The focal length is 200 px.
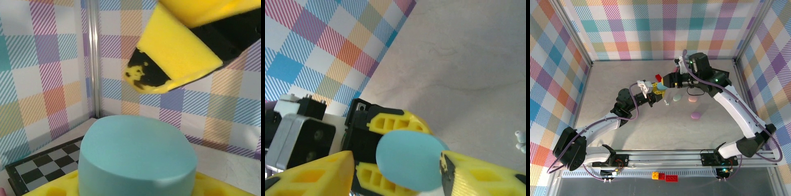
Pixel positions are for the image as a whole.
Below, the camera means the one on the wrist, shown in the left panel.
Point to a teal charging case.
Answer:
[137,167]

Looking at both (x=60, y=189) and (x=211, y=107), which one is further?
(x=211, y=107)

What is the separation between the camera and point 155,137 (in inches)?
2.68

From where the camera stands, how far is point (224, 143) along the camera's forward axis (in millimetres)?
692

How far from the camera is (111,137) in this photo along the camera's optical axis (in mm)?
65

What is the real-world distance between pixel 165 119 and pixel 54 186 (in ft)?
2.404

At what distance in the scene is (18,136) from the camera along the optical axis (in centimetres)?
59.1

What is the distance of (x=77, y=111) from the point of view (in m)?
0.814

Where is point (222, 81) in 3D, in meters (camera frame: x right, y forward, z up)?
(0.302, 0.644, 0.054)

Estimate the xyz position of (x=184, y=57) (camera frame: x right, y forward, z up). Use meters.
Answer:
(0.032, 0.117, 0.024)

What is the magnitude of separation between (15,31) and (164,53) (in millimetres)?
561

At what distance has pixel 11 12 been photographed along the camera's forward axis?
527 millimetres

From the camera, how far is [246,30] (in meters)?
0.123

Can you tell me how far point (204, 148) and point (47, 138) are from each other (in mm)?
539

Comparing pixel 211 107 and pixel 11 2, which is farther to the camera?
pixel 211 107

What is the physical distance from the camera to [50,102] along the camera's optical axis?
68.4 centimetres

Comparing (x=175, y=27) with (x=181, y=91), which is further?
(x=181, y=91)

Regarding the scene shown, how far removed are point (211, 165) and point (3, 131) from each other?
598mm
